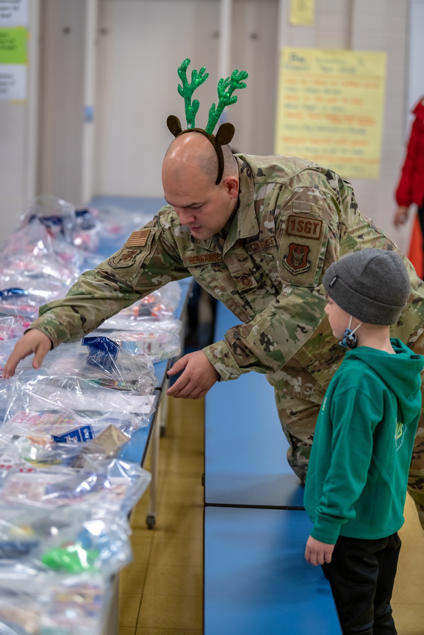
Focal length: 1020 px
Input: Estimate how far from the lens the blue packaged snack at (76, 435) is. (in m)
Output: It's 2.14 m away.
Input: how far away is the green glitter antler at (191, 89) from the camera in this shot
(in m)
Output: It's about 2.42 m away.
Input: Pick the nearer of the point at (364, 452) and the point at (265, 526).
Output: The point at (364, 452) sits closer.
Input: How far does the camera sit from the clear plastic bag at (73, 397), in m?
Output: I'd estimate 2.34 m.
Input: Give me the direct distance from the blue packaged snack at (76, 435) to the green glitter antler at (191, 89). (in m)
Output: About 0.87 m, straight-line.
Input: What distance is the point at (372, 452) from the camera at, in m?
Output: Estimated at 2.15 m.
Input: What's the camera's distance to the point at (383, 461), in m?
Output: Roughly 2.13 m.
